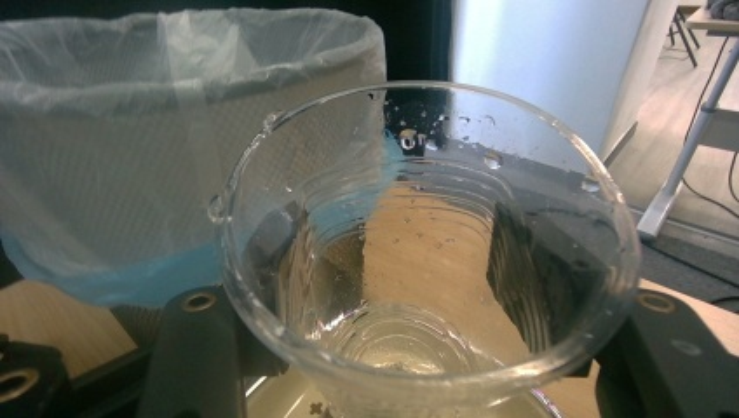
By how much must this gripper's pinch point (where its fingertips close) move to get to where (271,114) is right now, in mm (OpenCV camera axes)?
(-50, -46, 47)

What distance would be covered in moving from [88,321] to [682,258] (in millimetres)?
1691

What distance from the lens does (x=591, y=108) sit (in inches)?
61.87

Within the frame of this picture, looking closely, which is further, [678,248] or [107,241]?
[678,248]

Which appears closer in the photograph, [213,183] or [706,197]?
[213,183]

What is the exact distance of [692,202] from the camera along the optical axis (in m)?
1.554

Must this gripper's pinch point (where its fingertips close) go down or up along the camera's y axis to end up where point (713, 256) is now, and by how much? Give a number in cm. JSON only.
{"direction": "down", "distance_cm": 16.5}

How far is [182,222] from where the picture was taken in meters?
0.168

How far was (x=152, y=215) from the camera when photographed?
6.45 inches

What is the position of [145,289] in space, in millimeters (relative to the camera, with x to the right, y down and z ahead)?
(-102, 37, 173)

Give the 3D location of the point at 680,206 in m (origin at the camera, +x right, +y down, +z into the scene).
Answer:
(1.275, -0.009, 1.537)

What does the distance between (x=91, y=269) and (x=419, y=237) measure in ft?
0.488

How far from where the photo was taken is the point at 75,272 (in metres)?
0.172

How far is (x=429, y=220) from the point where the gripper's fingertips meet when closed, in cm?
3.8

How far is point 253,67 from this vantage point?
0.308 metres

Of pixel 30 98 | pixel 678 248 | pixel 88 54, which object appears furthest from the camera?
pixel 678 248

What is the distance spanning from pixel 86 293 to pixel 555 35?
1.788 meters

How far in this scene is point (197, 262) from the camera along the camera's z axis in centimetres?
17.6

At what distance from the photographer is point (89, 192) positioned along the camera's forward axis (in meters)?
0.156

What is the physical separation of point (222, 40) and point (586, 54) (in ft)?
5.310

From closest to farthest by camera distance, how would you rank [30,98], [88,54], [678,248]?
[30,98]
[88,54]
[678,248]

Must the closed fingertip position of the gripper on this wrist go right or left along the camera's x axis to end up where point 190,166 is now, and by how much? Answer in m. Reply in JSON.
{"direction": "left", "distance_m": 0.083}

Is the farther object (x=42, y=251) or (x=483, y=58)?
(x=483, y=58)

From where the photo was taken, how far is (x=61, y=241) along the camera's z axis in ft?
0.552

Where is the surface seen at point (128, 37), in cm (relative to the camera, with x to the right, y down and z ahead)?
(-18.6, -13.2, 29.0)

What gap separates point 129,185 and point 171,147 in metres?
0.026

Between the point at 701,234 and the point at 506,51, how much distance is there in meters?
1.058
